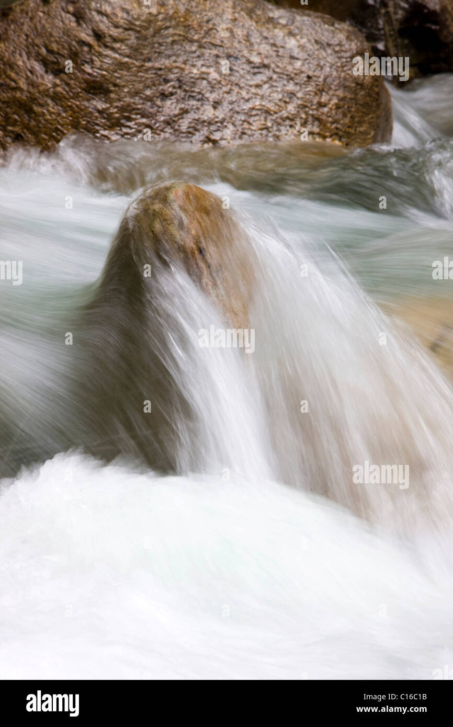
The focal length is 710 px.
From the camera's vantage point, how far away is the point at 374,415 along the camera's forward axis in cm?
273

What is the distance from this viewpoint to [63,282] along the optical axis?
3.73 m

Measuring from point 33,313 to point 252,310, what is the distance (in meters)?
1.09

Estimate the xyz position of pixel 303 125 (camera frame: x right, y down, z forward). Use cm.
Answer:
(65, -203, 602)

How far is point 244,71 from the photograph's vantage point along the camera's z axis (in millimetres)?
5898

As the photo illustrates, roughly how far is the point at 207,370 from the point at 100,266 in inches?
60.7

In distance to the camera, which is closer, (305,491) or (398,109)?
(305,491)

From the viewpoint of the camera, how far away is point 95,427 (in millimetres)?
2734

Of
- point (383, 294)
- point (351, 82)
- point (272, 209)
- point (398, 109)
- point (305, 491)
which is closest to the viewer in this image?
point (305, 491)

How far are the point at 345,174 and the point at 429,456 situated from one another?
336 centimetres

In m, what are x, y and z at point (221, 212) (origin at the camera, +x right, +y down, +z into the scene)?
(-0.02, -0.61, 2.85)

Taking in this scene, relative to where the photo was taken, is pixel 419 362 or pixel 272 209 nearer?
pixel 419 362

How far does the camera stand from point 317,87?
607 centimetres

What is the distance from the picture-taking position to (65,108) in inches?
219

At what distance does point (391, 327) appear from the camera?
296 cm

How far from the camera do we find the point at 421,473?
261 cm

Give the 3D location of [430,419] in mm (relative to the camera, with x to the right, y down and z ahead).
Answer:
(793, 217, 2744)

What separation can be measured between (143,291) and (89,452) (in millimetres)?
656

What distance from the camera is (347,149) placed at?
19.9ft

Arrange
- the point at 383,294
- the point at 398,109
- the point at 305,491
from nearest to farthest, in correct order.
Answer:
the point at 305,491
the point at 383,294
the point at 398,109

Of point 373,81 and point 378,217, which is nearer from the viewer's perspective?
point 378,217

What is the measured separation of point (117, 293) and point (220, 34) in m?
3.95

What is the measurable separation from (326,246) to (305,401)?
1.55m
